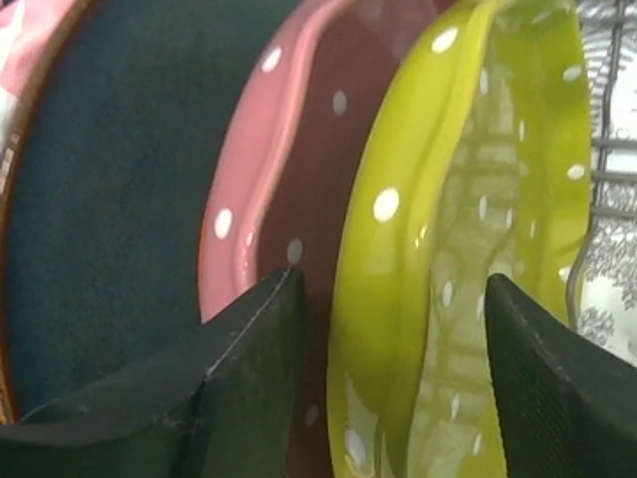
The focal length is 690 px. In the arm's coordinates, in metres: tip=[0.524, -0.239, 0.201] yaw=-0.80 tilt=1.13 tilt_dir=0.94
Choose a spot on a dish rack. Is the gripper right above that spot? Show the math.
Dish rack: at (627, 13)
Spot straight below the gripper: (389, 287)
Gap right in the picture ≈ 0.053 m
Gap up in the picture ≈ 0.139 m
Picture right, in the arm's axes = (cos(yaw), sin(yaw)) = (cos(-0.80), sin(-0.80)) = (0.697, -0.717)
Picture up, in the arm's axes = (-sin(yaw), cos(yaw)) = (0.717, 0.697)
Move = gap right × picture right + gap up × picture up = 0.053 × (0.697, -0.717) + 0.139 × (0.717, 0.697) = (0.137, 0.059) m
Goal = tip + move = (0.524, -0.239) + (0.137, 0.059) = (0.661, -0.180) m
Length of the move = √(0.137² + 0.059²) = 0.149 m
Lined up (within 0.02 m)? 0.149 ≥ 0.02, so no
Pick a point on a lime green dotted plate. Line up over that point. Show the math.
Lime green dotted plate: at (412, 295)
Spot straight below the gripper: (389, 287)
Gap right in the picture ≈ 0.010 m
Gap up in the picture ≈ -0.003 m
Picture right, in the arm's axes = (cos(yaw), sin(yaw)) = (cos(-0.80), sin(-0.80)) = (0.697, -0.717)
Picture up, in the arm's axes = (-sin(yaw), cos(yaw)) = (0.717, 0.697)
Move = gap right × picture right + gap up × picture up = 0.010 × (0.697, -0.717) + (-0.003) × (0.717, 0.697) = (0.005, -0.009) m
Goal = tip + move = (0.524, -0.239) + (0.005, -0.009) = (0.529, -0.248) m
Length of the move = √(0.005² + (-0.009)²) = 0.010 m
Lined up to begin with (within 0.02 m)? 0.010 < 0.02, so yes
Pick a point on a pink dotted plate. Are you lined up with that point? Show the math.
Pink dotted plate: at (316, 87)
Spot straight below the gripper: (389, 287)
Gap right in the picture ≈ -0.014 m
Gap up in the picture ≈ 0.044 m
Picture right, in the arm's axes = (cos(yaw), sin(yaw)) = (cos(-0.80), sin(-0.80)) = (0.697, -0.717)
Picture up, in the arm's axes = (-sin(yaw), cos(yaw)) = (0.717, 0.697)
Move = gap right × picture right + gap up × picture up = -0.014 × (0.697, -0.717) + 0.044 × (0.717, 0.697) = (0.022, 0.041) m
Goal = tip + move = (0.524, -0.239) + (0.022, 0.041) = (0.546, -0.198) m
Length of the move = √(0.022² + 0.041²) = 0.047 m
Lined up (within 0.02 m)? 0.047 ≥ 0.02, so no
